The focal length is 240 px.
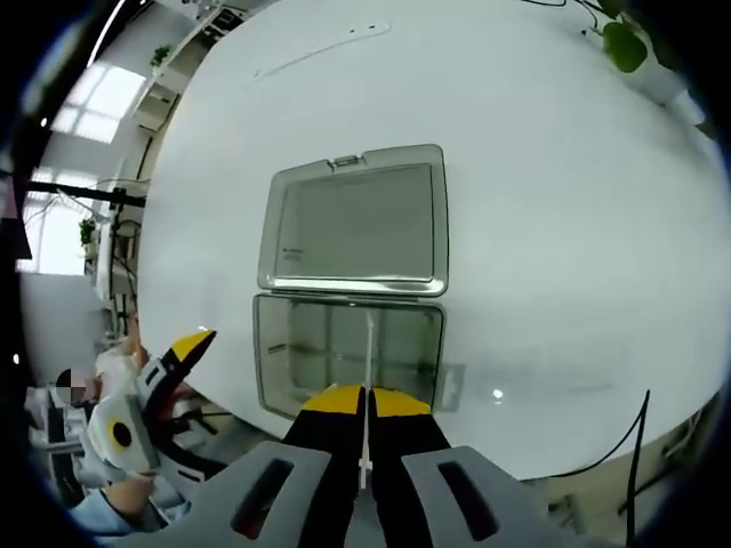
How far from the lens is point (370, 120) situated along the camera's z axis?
0.212 meters

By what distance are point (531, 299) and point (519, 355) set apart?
0.046 meters

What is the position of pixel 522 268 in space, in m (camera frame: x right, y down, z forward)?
(0.123, -0.008, 0.162)

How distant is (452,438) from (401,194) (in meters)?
0.218

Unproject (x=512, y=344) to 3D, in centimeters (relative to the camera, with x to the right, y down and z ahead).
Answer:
(11.7, 5.2, 16.3)

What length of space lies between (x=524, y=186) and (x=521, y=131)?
5.9cm

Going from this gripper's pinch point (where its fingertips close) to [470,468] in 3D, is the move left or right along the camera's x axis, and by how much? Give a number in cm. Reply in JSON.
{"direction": "right", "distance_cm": 2.7}

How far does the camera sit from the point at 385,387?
0.199 meters

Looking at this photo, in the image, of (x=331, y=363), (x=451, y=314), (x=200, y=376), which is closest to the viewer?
(x=451, y=314)

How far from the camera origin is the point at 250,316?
0.261 m

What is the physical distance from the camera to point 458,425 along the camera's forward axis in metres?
0.175

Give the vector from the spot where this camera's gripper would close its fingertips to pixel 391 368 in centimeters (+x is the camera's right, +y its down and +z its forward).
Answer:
(1.7, 1.5, 7.2)

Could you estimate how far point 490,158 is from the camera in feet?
0.559

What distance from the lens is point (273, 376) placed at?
0.213 meters

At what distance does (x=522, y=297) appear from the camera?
16.2cm

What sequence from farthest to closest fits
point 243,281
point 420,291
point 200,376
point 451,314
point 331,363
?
point 200,376, point 243,281, point 331,363, point 451,314, point 420,291

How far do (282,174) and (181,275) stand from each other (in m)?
0.292

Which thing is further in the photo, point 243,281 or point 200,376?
point 200,376

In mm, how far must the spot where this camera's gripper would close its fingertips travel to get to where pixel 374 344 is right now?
79

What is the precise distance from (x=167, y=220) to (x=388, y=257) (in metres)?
0.497

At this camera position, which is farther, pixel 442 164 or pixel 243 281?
pixel 243 281

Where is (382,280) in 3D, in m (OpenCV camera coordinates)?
(0.011, 0.001, 0.173)

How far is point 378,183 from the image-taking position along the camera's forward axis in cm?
18.2

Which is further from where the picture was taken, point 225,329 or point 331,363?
point 225,329

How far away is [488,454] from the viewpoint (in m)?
0.162

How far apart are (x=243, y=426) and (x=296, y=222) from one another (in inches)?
11.68

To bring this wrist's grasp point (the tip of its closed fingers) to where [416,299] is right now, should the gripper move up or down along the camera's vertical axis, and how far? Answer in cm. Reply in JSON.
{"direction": "up", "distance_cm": 4.8}
